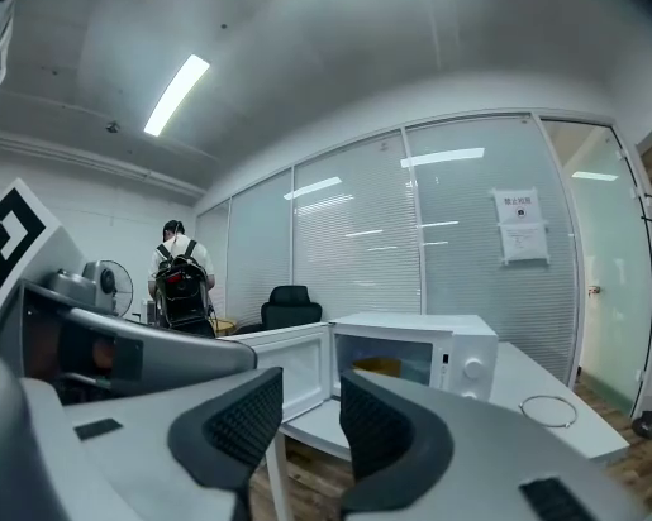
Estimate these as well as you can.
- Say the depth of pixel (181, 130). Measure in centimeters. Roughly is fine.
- roughly 206 cm
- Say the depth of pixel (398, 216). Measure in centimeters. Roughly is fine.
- roughly 130 cm
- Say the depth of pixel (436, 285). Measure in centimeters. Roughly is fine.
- roughly 112 cm
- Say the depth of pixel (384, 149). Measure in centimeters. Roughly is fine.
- roughly 141 cm
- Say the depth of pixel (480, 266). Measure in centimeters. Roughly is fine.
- roughly 100 cm
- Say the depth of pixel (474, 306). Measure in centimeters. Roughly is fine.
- roughly 99 cm
